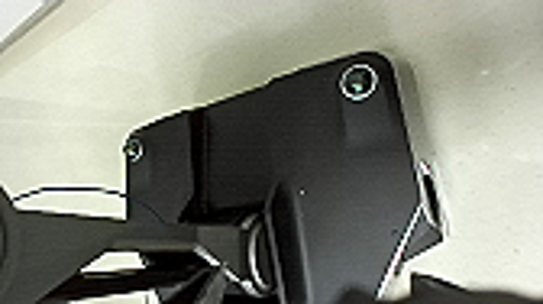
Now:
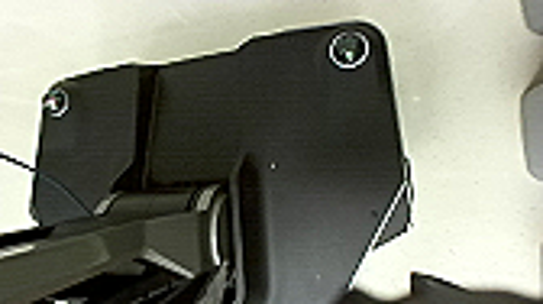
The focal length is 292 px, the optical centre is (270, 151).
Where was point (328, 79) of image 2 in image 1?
[342, 112]
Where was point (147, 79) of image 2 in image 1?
[196, 122]
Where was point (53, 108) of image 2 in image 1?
[132, 154]
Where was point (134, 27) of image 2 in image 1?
[186, 65]
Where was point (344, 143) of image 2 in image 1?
[362, 169]
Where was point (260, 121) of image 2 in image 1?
[286, 154]
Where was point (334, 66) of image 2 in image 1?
[346, 99]
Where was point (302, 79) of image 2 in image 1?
[318, 112]
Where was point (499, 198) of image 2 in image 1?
out of view
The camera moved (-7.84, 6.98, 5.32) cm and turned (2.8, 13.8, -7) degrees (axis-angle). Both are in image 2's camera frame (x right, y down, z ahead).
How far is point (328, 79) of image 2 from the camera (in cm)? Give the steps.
In image 1: (342, 112)
Lens distortion: small
Corrected for the turn = (342, 112) rotated by (-2.8, -13.8, 7) degrees = (273, 132)
Shift in x = 273 - 328 = -55 px
Pixels from centre = 273 - 270 = 3 px
Depth = (focal length · move right - pixels from centre · move ahead) / shift = (292 · (-7.84) - 3 · 5.32) / (-55) = (-2289.28 - 15.96) / (-55) = -2305.24 / (-55) = 41.9 cm
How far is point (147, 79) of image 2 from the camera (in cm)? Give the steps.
In image 1: (196, 122)
Lens distortion: small
Corrected for the turn = (196, 122) rotated by (-2.8, -13.8, 7) degrees = (119, 120)
Shift in y = 120 - 79 = 41 px
Pixels from centre = 120 - 151 = -31 px
Depth = (focal length · move down - pixels from centre · move ahead) / shift = (292 · 6.98 - (-31) · 5.32) / 41 = (2038.16 - (-164.92)) / 41 = 2203.08 / 41 = 53.7 cm
